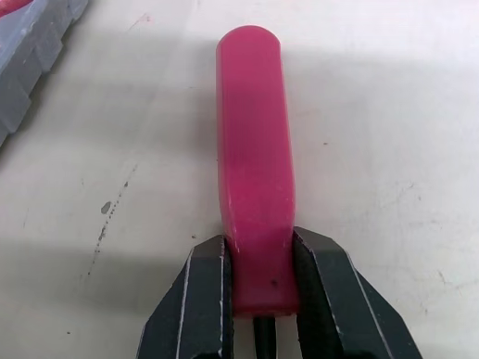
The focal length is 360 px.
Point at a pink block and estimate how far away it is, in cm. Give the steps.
Pixel: (257, 203)
Edges: (218, 172), (292, 169)
Apparent size = sqrt((292 - 218)**2 + (172 - 169)**2) = 74 px
True size ~ 1.9 cm
Depth = focal length * true size / apparent size = 360 * 1.9 / 74 = 9.2 cm
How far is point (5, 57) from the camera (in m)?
0.11
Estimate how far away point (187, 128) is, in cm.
12.3
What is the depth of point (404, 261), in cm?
10.4
